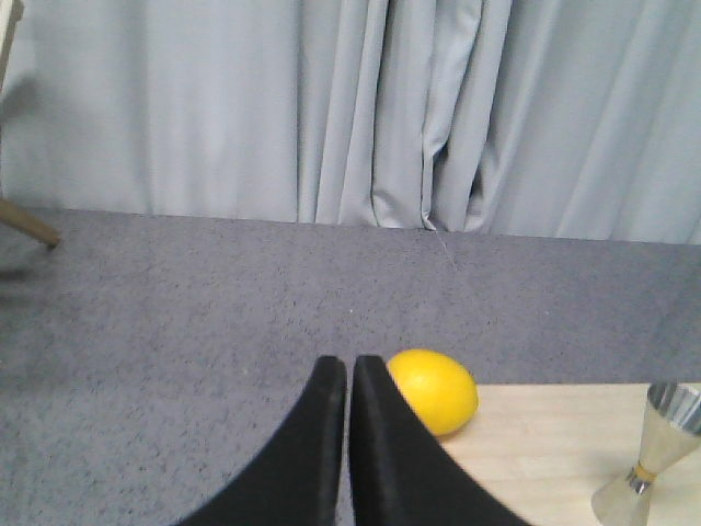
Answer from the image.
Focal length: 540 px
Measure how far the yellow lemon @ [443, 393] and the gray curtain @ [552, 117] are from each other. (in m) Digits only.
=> 0.493
